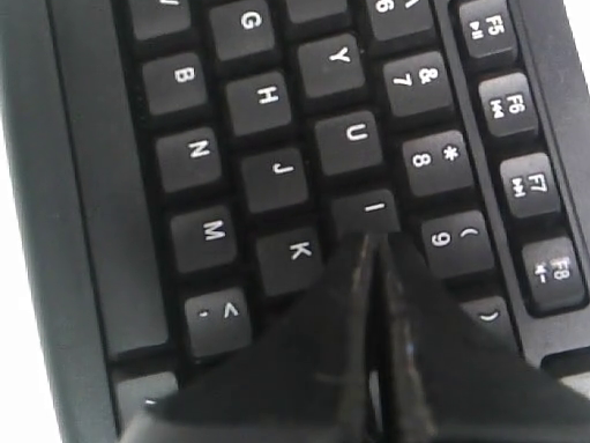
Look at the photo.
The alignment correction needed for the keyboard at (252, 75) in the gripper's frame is 2.9cm to the left and 4.1cm up.
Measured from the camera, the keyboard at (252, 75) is 13.7cm away.
